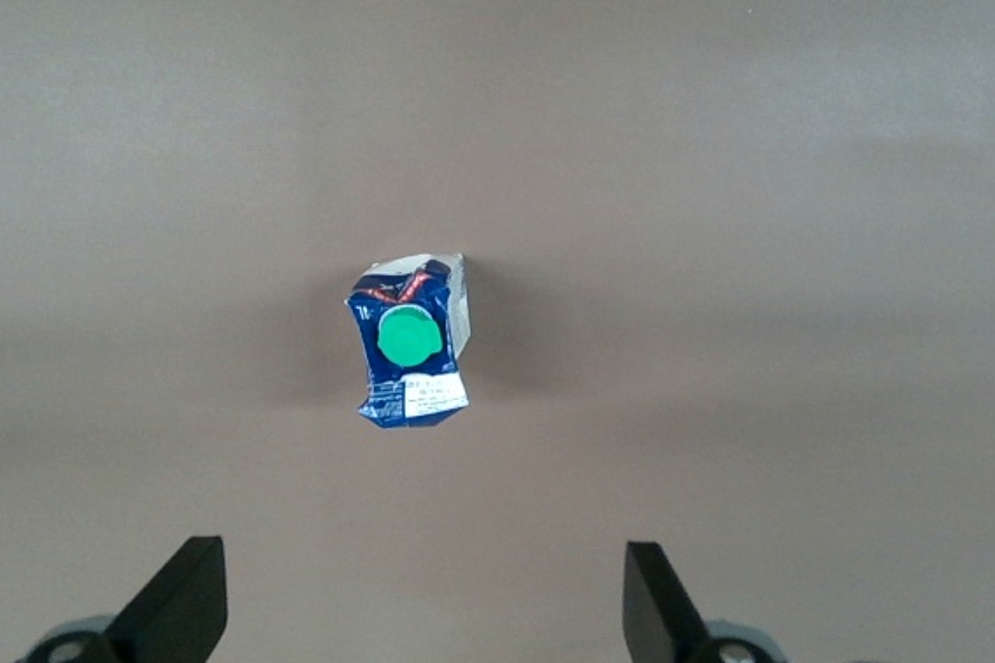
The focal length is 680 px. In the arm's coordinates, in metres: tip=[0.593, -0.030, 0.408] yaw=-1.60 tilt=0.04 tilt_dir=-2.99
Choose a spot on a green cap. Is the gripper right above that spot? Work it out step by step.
Green cap: at (408, 327)
Spot straight below the gripper: (450, 360)
Error right in the image ≈ -0.023 m
Error up in the image ≈ 0.019 m
Image right, in the arm's axes = (cos(yaw), sin(yaw)) = (cos(-1.60), sin(-1.60)) = (-0.029, -1.000)
Image up, in the arm's axes = (-sin(yaw), cos(yaw)) = (1.000, -0.029)
Move = error right × image right + error up × image up = -0.023 × (-0.029, -1.000) + 0.019 × (1.000, -0.029) = (0.020, 0.022) m
New position = tip + move = (0.593, -0.030) + (0.020, 0.022) = (0.613, -0.008) m
Distance to move = √(0.020² + 0.022²) = 0.030 m
Lined up (within 0.02 m)? 0.030 ≥ 0.02, so no
